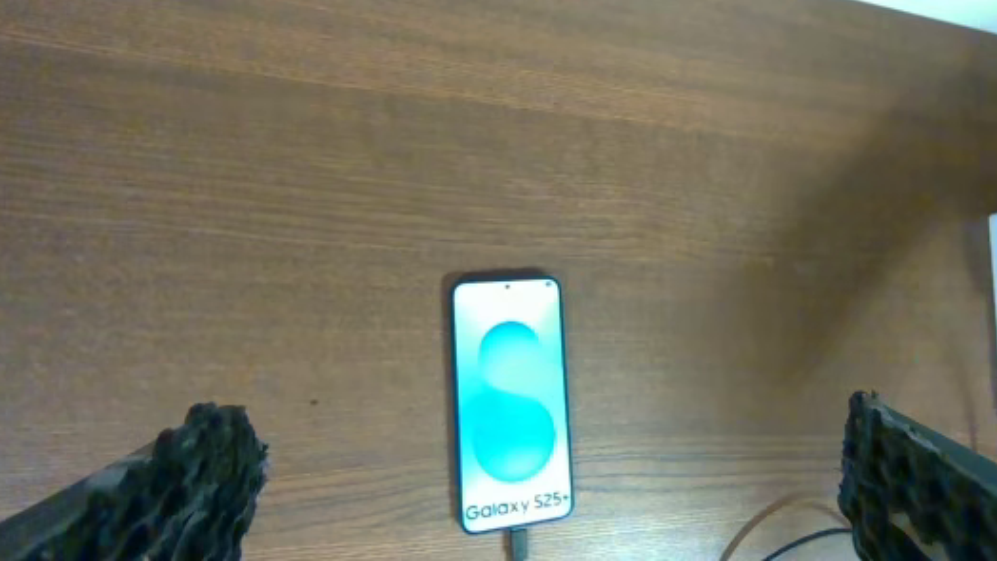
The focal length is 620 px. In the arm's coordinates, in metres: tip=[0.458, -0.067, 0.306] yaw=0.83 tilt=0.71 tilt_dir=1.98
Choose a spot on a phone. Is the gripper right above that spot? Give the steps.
Phone: at (508, 335)
Spot straight below the gripper: (381, 357)
Gap right in the image ≈ 0.080 m
Gap up in the image ≈ 0.015 m
Image right, in the arm's axes = (cos(yaw), sin(yaw)) = (cos(0.83), sin(0.83)) = (0.675, 0.738)
Image up, in the arm's axes = (-sin(yaw), cos(yaw)) = (-0.738, 0.675)
Move = gap right · image right + gap up · image up = 0.080 · (0.675, 0.738) + 0.015 · (-0.738, 0.675) = (0.043, 0.069) m
Goal = tip + move = (0.458, -0.067) + (0.043, 0.069) = (0.501, 0.002) m
Distance to move = √(0.043² + 0.069²) = 0.081 m
Lined up (within 0.02 m)? 0.081 ≥ 0.02, so no
